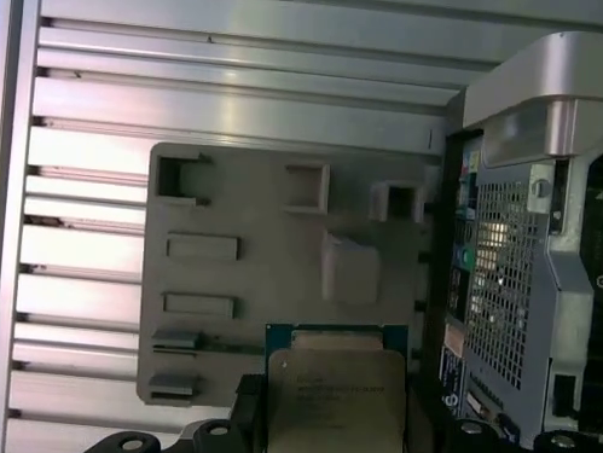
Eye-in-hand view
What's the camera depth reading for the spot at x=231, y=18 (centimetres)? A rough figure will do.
38
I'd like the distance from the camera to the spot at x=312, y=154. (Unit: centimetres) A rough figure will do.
38
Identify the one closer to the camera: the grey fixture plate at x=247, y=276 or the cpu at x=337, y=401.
cpu
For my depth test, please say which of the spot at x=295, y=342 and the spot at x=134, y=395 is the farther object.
spot at x=134, y=395
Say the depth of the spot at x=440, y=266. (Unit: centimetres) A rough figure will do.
37
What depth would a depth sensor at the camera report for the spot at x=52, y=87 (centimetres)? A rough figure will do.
38
